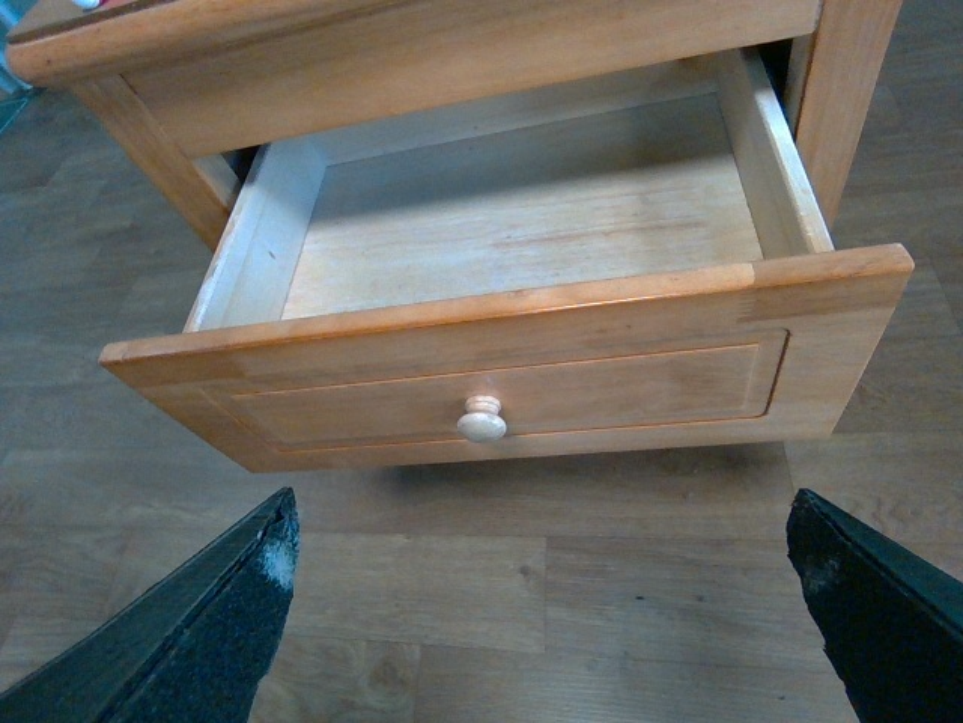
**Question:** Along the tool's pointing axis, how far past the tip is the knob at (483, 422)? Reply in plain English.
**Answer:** Estimated 17.0cm.

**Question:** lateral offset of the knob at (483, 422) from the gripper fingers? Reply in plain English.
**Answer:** 0.8cm to the left.

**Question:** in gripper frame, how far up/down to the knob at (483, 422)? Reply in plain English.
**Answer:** You'd move 10.3cm down.

